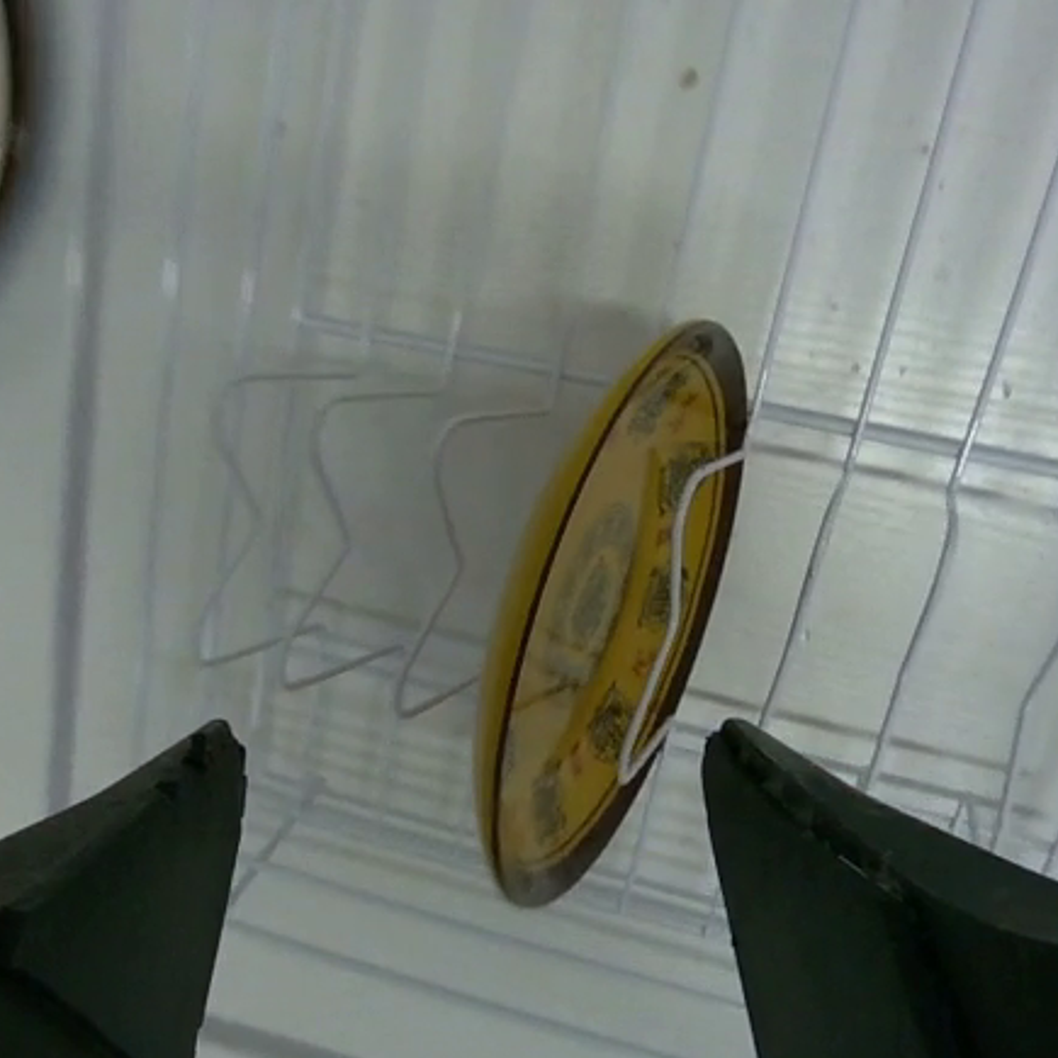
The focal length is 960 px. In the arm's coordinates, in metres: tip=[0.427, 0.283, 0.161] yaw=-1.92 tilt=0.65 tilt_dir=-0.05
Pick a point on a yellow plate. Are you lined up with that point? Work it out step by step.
Yellow plate: at (582, 609)
Where the gripper would land if lowered straight down: (507, 681)
Gap right in the picture ≈ 0.006 m
Gap up in the picture ≈ -0.002 m
Picture right, in the arm's axes = (cos(yaw), sin(yaw)) = (cos(-1.92), sin(-1.92)) = (-0.342, -0.940)
Picture up, in the arm's axes = (-sin(yaw), cos(yaw)) = (0.940, -0.342)
Move = gap right × picture right + gap up × picture up = 0.006 × (-0.342, -0.940) + (-0.002) × (0.940, -0.342) = (-0.004, -0.005) m
Goal = tip + move = (0.427, 0.283) + (-0.004, -0.005) = (0.423, 0.278) m
Length of the move = √((-0.004)² + (-0.005)²) = 0.006 m
Lined up (within 0.02 m)? 0.006 < 0.02, so yes
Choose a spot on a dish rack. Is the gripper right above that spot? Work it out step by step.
Dish rack: at (961, 220)
Where the gripper would land if lowered straight down: (507, 681)
Gap right in the picture ≈ 0.105 m
Gap up in the picture ≈ 0.098 m
Picture right, in the arm's axes = (cos(yaw), sin(yaw)) = (cos(-1.92), sin(-1.92)) = (-0.342, -0.940)
Picture up, in the arm's axes = (-sin(yaw), cos(yaw)) = (0.940, -0.342)
Move = gap right × picture right + gap up × picture up = 0.105 × (-0.342, -0.940) + 0.098 × (0.940, -0.342) = (0.056, -0.132) m
Goal = tip + move = (0.427, 0.283) + (0.056, -0.132) = (0.483, 0.151) m
Length of the move = √(0.056² + (-0.132)²) = 0.143 m
Lined up (within 0.02 m)? 0.143 ≥ 0.02, so no
